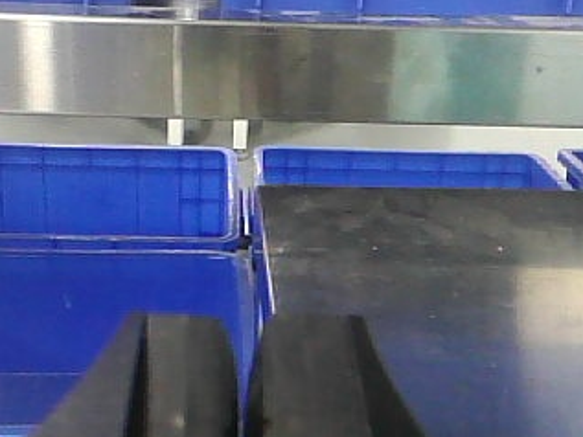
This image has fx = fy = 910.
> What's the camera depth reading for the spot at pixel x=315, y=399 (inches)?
3.9 inches
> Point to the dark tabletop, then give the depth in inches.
x=473, y=364, 16.9 inches
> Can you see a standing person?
nope
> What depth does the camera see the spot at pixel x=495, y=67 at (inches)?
21.0 inches
